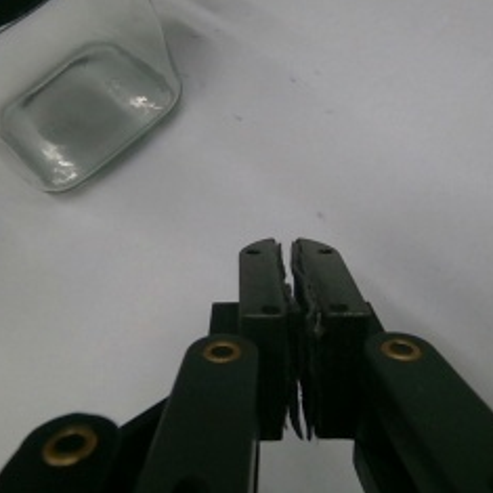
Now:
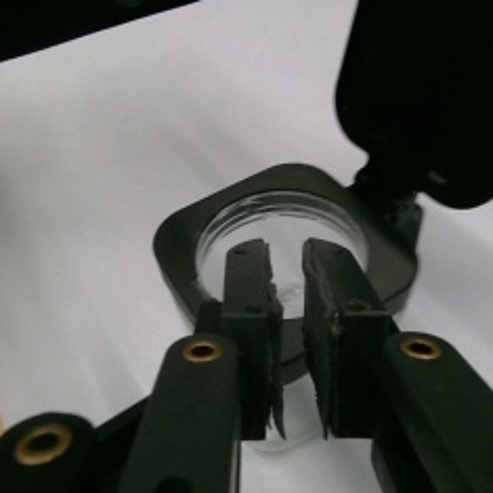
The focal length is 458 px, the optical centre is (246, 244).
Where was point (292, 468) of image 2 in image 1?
[95, 199]
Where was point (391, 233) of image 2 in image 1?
moved
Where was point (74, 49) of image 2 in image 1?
out of view
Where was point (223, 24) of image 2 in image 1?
out of view
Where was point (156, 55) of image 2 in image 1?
out of view
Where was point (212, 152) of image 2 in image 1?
out of view
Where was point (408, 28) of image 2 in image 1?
out of view
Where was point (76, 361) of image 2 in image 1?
out of view
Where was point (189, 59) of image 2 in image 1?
out of view
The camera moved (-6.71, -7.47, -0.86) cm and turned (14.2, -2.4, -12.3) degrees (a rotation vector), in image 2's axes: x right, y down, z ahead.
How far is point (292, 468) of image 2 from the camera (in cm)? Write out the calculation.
Same point in image 1: (95, 199)
Lens distortion: small
With the camera's turn undone = (95, 199) rotated by (-14.2, 2.4, 12.3) degrees = (117, 283)
Disparity in y = 283 − 468 = -185 px
Pixels from centre = 283 − 244 = 39 px
Depth = (focal length × move down − pixels from centre × move ahead) / disparity = (458 × (-7.47) − 39 × (-0.86)) / (-185) = (-3421.26 − (-33.54)) / (-185) = -3387.72 / (-185) = 18.3 cm
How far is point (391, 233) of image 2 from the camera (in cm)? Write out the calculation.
Same point in image 1: it moved, so can't triangulate
Depth ≈ 15.3 cm
